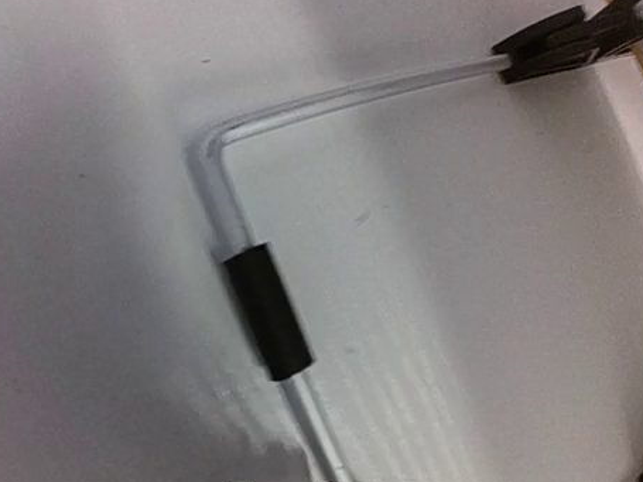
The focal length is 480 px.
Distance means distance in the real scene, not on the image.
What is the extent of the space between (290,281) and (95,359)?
0.148 ft

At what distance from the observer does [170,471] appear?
90mm

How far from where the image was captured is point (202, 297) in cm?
9.9

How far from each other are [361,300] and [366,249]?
0.039ft

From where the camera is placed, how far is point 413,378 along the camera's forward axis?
0.366 ft

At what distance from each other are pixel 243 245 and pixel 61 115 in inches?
2.01

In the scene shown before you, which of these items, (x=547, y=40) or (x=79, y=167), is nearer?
(x=79, y=167)

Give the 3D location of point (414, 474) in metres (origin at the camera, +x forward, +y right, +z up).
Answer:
(0.108, 0.024, -0.057)

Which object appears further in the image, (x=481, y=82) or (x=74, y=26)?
(x=481, y=82)

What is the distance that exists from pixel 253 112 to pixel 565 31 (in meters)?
0.096

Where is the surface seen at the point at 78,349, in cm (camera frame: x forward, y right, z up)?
(8.8, -4.9, -2.2)

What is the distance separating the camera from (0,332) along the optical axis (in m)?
0.083

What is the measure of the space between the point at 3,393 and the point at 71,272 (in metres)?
0.030

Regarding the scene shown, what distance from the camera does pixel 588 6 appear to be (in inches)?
6.60

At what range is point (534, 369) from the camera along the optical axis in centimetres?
12.5

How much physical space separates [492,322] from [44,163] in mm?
116

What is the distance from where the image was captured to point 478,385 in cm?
11.7

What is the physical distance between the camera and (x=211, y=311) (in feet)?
0.323

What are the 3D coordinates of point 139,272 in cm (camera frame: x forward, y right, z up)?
(9.5, -3.8, -0.6)

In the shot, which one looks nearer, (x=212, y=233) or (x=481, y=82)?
(x=212, y=233)

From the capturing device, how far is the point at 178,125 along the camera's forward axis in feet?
0.338
